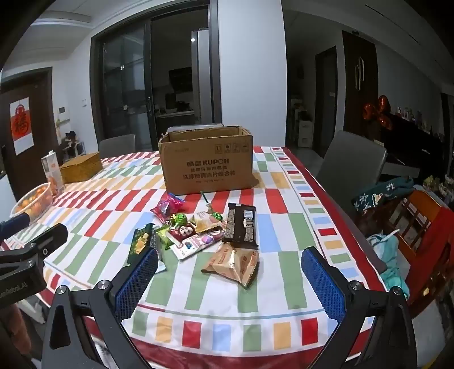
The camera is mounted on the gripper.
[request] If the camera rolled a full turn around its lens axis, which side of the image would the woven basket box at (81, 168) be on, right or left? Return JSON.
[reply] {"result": "left"}
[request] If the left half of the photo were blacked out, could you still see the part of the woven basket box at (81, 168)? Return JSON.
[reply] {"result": "no"}
